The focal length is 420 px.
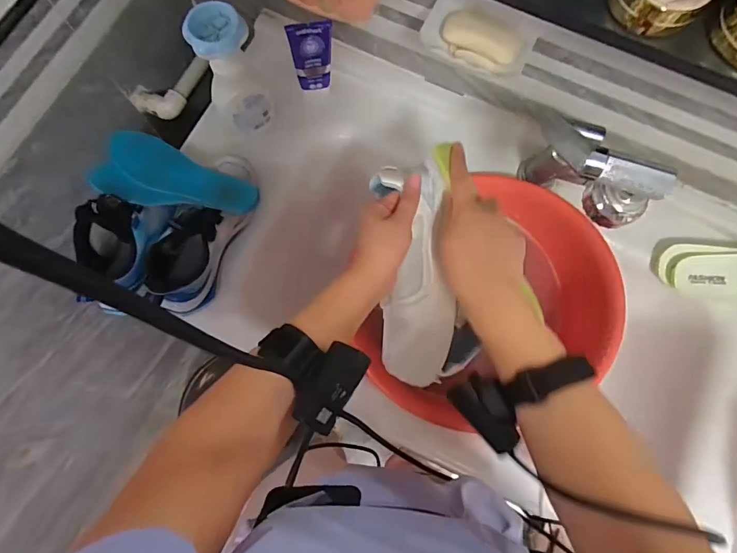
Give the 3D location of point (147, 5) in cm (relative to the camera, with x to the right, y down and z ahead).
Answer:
(-36.9, -45.1, 67.5)

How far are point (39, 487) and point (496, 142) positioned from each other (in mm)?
1237

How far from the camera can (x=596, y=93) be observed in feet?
1.76

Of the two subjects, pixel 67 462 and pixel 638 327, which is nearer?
pixel 638 327

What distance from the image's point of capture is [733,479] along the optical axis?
21.98 inches

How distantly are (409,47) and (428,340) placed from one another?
43.8 centimetres

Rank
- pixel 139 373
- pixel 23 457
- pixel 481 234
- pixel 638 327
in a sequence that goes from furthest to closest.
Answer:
pixel 139 373, pixel 23 457, pixel 638 327, pixel 481 234

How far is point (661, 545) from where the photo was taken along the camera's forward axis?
259 millimetres

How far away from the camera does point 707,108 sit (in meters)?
0.49

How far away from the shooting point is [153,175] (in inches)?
21.59

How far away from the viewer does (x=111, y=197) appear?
1.600 feet

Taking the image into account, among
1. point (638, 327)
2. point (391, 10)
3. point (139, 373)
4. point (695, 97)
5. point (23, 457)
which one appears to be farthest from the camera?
point (139, 373)

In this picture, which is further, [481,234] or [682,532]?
[481,234]

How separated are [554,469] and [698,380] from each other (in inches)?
16.81

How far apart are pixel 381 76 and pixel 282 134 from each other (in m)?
0.18

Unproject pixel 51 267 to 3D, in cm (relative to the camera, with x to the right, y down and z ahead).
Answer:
(-5.8, -0.2, 7.5)

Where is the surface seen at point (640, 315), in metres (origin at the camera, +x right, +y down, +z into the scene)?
(0.410, 0.058, 0.636)

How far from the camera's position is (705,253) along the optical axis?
0.59 metres

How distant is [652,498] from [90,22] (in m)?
0.84

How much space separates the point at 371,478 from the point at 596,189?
368mm

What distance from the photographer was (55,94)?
58.1 cm

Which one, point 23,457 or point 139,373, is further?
point 139,373

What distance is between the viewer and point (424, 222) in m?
0.45
